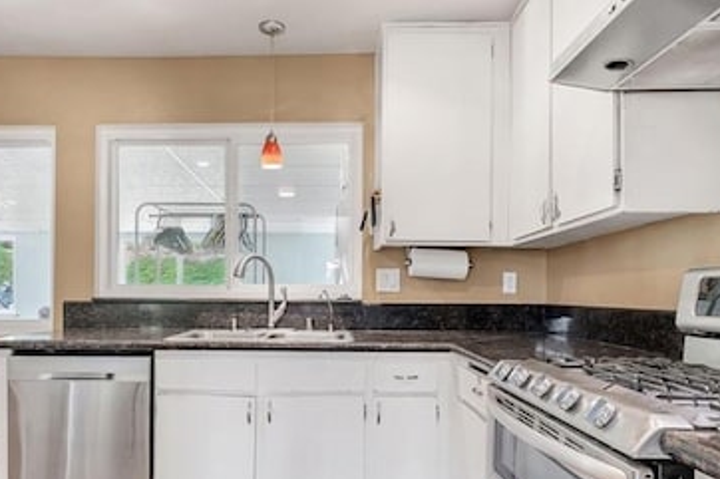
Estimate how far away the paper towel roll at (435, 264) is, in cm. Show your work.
Edge pixels: (406, 262), (472, 265)
Actual size ≈ 34.0 cm
Size in the image = √((472 − 406)² + (265 − 262)²) = 66 px
Focal length ≈ 560 px
Depth = focal length × actual size ÷ size in the image = 560 × 34.0 ÷ 66 = 288.5 cm
